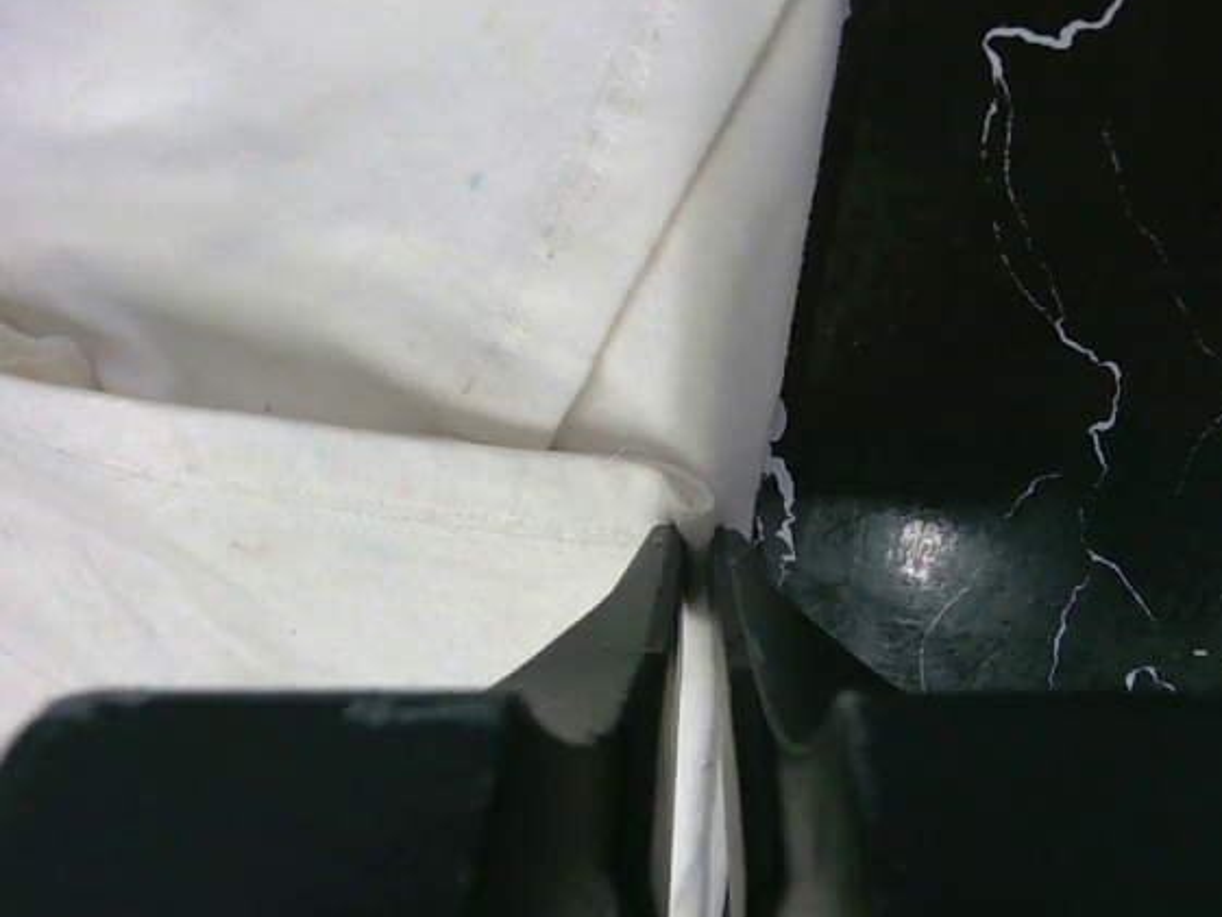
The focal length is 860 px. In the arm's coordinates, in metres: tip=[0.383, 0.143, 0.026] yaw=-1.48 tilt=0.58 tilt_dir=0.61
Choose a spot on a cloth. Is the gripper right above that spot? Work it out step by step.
Cloth: pixel (404, 205)
Spot straight below the gripper: (700, 542)
Gap right in the picture ≈ -0.054 m
Gap up in the picture ≈ 0.056 m
Picture right, in the arm's axes = (cos(yaw), sin(yaw)) = (cos(-1.48), sin(-1.48)) = (0.091, -0.996)
Picture up, in the arm's axes = (-sin(yaw), cos(yaw)) = (0.996, 0.091)
Move = gap right × picture right + gap up × picture up = -0.054 × (0.091, -0.996) + 0.056 × (0.996, 0.091) = (0.051, 0.059) m
Goal = tip + move = (0.383, 0.143) + (0.051, 0.059) = (0.434, 0.202) m
Distance to move = √(0.051² + 0.059²) = 0.078 m
Lined up (within 0.02 m)? 0.078 ≥ 0.02, so no
